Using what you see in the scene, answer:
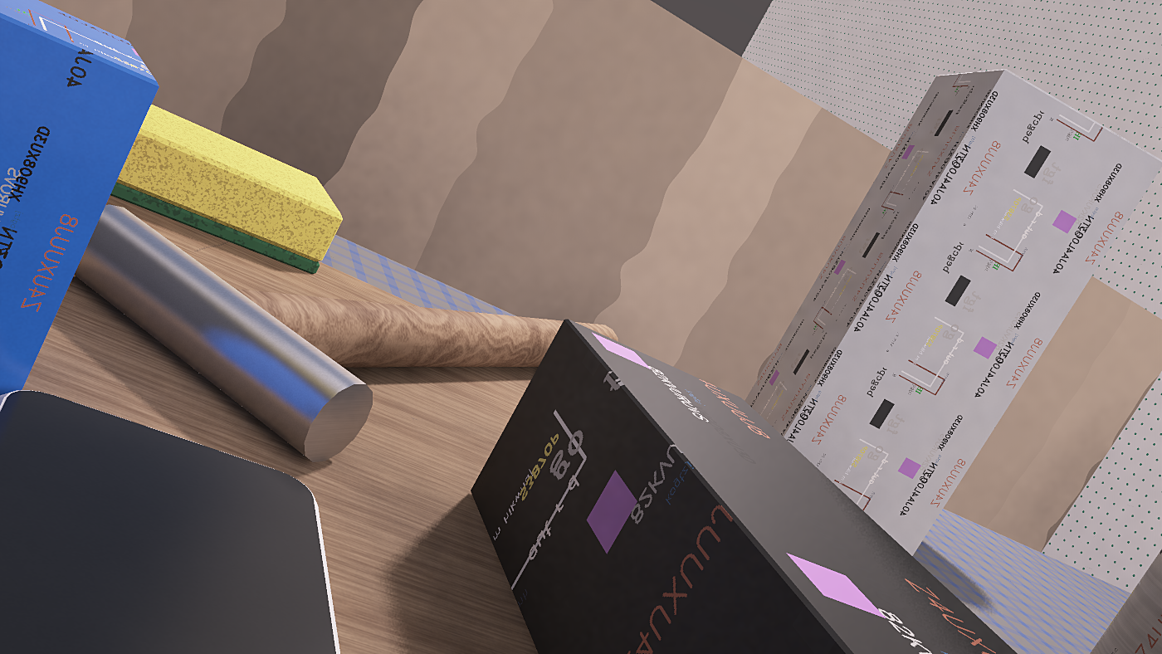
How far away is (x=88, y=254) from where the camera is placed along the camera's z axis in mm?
326

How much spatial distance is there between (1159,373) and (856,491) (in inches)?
34.25

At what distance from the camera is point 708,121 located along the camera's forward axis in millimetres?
888

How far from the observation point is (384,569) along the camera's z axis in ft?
0.874

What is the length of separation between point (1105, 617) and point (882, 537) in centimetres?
54.7

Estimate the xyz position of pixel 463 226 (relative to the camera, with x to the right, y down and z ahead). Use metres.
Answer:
(-0.096, -0.082, 0.860)

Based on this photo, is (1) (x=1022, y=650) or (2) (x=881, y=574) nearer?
(2) (x=881, y=574)

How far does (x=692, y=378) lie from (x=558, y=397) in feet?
0.182

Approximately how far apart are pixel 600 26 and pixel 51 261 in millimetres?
653

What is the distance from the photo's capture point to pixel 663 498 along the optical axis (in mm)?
244

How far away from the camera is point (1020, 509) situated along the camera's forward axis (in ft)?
3.718

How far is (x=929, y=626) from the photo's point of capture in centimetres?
21.7

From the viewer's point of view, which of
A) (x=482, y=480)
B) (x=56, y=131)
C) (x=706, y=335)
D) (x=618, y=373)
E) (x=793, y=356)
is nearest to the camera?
(x=56, y=131)

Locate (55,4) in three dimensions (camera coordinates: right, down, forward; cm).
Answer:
(-36.3, -22.2, 72.7)

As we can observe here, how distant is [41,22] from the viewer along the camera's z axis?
0.227 metres

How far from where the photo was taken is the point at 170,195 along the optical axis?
0.453 meters

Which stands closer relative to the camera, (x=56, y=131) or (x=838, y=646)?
(x=838, y=646)
